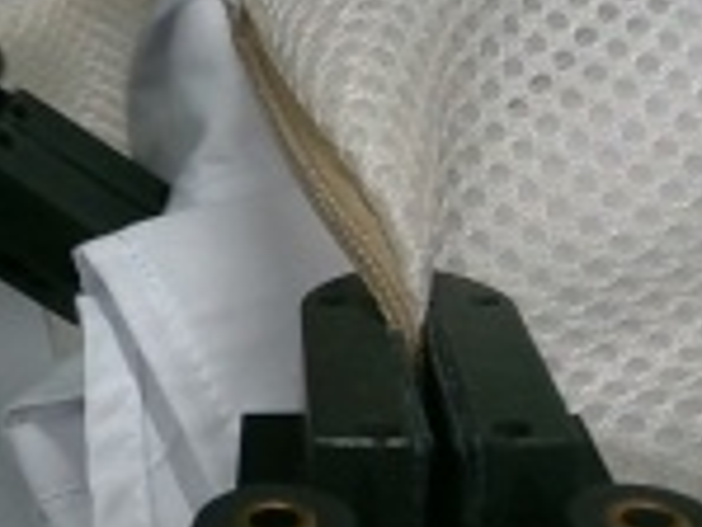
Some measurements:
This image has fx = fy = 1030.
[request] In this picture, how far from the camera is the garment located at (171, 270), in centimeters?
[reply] 12.3 centimeters
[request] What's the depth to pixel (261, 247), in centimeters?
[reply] 12.8 centimeters
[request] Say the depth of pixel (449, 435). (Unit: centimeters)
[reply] 8.3 centimeters
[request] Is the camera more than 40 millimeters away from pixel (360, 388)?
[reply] yes
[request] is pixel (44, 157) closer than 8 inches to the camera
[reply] yes
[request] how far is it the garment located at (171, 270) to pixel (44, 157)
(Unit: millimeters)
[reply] 41 millimeters
